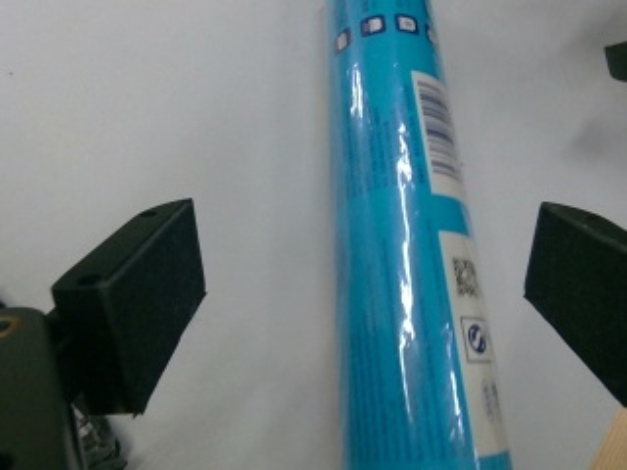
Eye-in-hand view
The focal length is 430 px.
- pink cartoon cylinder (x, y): Pink cartoon cylinder not found.
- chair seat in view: No.
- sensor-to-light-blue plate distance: Not in this picture.
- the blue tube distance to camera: 0.155 meters.
